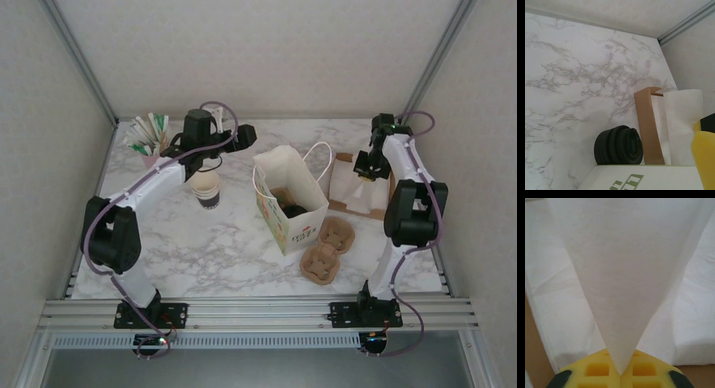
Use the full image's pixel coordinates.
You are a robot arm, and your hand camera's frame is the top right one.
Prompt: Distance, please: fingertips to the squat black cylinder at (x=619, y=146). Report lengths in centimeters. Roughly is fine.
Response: 22

